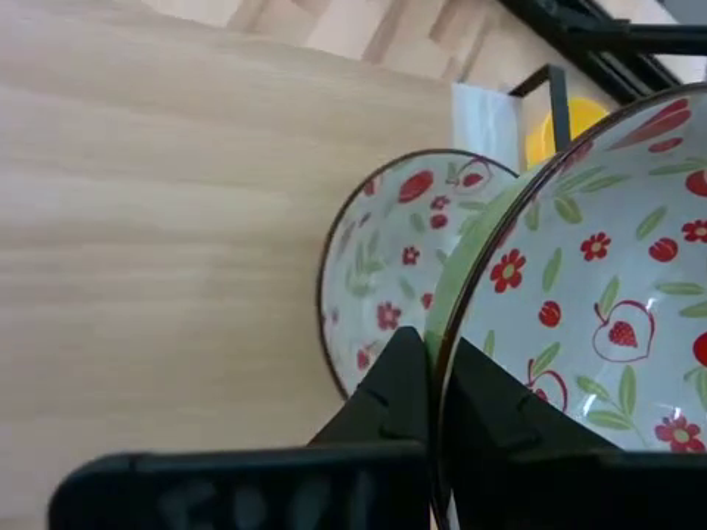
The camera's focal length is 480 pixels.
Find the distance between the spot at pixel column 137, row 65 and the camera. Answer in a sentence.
Its depth is about 23.6 centimeters.
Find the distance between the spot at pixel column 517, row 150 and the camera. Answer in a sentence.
Its depth is about 27.1 centimeters.
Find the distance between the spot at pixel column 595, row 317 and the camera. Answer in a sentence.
Its depth is about 14.1 centimeters.
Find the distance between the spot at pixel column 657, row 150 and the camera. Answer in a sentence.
Its depth is about 11.7 centimeters.
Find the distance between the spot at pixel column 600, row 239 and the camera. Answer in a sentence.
Its depth is about 13.4 centimeters.
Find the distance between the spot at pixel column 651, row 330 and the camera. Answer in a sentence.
Its depth is about 14.2 centimeters.
